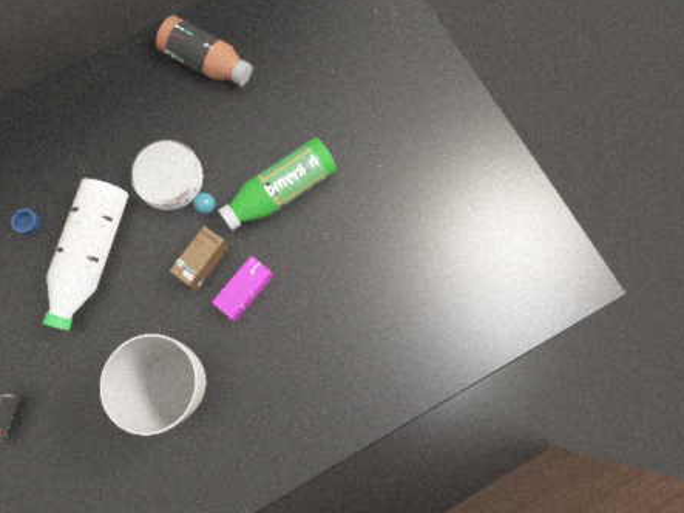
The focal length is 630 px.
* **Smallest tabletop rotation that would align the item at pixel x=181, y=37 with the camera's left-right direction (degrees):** 30°
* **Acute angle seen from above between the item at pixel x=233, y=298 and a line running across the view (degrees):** 51°
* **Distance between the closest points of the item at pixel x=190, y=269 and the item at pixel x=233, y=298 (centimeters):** 3 cm
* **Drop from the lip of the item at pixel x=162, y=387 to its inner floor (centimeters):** 11 cm
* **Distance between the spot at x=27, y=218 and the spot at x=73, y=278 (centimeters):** 13 cm
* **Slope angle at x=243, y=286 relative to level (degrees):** 1°
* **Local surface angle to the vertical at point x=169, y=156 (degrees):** 90°
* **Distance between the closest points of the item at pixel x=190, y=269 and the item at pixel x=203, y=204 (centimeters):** 2 cm
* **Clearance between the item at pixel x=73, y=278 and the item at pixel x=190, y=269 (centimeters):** 8 cm
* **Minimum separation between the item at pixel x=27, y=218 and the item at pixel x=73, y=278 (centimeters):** 5 cm
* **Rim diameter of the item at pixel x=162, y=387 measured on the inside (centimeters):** 9 cm
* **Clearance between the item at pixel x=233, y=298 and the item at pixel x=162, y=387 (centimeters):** 6 cm
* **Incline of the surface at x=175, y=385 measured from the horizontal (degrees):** 0°
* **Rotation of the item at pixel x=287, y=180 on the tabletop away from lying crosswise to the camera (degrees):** 35°
